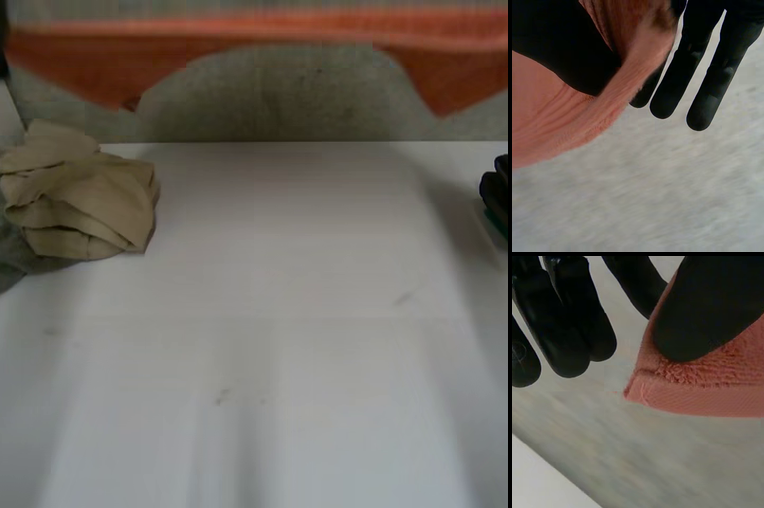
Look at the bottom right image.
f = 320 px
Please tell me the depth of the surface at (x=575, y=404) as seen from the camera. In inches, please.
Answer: Roughly 23.1 in
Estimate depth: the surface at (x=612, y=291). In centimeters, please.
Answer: Roughly 57.7 cm
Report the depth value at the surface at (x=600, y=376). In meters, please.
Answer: Roughly 0.578 m
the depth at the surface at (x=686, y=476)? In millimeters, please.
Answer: Roughly 549 mm
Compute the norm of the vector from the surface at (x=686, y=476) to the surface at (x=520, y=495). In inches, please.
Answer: Roughly 11.1 in
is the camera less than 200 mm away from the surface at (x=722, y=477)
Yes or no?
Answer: No
